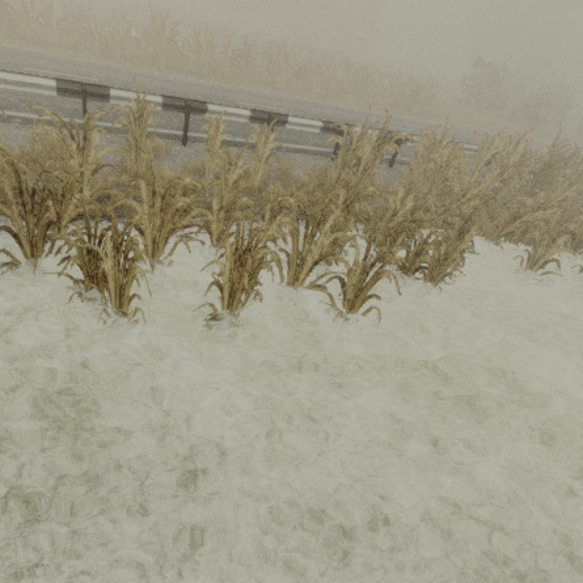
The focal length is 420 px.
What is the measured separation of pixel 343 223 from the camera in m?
7.09

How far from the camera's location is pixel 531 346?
749cm

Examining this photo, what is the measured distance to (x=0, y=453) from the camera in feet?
11.7

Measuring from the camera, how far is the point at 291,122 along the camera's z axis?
34.2ft

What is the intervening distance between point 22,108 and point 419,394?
9.17 meters

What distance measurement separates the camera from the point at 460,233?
773 centimetres

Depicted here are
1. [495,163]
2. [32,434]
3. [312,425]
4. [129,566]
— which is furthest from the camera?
[495,163]

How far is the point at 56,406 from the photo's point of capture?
13.5 feet

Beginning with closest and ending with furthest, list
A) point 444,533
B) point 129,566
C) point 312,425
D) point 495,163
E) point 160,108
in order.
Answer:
point 129,566 < point 444,533 < point 312,425 < point 160,108 < point 495,163

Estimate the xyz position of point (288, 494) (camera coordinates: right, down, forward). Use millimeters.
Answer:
(-31, 1964, 3969)

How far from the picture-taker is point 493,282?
371 inches

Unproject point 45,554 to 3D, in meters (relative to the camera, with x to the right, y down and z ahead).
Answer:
(-1.87, 2.00, 3.04)

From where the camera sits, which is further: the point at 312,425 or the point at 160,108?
the point at 160,108

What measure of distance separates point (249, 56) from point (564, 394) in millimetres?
18805

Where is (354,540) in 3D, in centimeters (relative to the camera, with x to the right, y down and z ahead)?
(57, 228, 376)

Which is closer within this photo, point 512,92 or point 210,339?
point 210,339

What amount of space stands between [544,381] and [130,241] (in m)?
6.41

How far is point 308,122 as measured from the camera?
10.7m

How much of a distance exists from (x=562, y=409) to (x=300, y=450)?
167 inches

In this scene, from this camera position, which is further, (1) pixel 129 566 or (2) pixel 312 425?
(2) pixel 312 425

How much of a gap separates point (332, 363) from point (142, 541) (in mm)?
3200

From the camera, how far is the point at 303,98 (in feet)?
59.4
